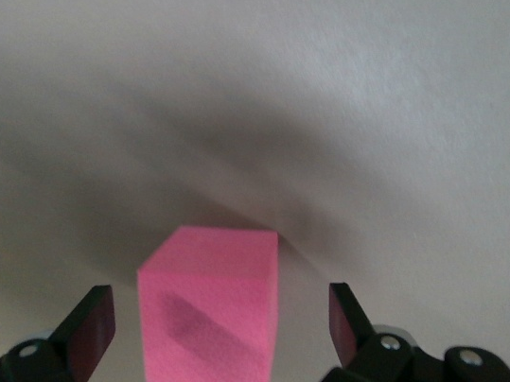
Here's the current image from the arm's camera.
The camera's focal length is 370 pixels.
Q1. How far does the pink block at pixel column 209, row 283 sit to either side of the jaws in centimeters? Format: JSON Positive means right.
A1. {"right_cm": -0.5}

